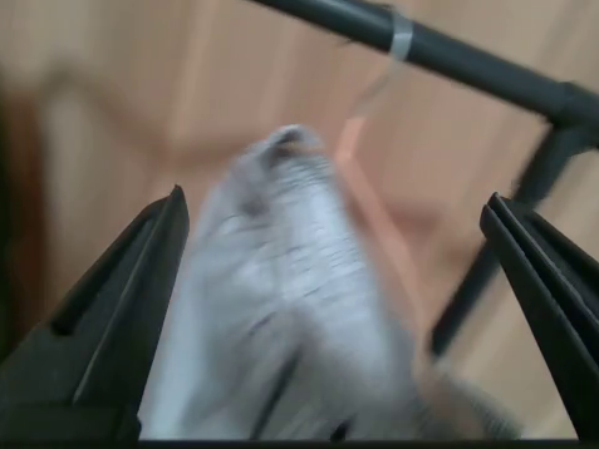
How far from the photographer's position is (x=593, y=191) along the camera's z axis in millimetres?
482

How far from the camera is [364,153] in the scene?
1.408 ft

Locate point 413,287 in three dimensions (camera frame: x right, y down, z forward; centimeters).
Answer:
(15.3, 8.5, 54.3)

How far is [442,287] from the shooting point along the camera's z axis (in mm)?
555

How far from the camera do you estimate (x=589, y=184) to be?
0.478 meters

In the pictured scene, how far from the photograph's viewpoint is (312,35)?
1.211ft

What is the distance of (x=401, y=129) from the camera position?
16.51 inches

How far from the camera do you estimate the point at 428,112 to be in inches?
16.20

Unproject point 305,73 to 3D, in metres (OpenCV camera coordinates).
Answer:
(0.006, -0.143, 0.385)

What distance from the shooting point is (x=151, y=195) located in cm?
44.2

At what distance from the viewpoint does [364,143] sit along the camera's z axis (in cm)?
42.4
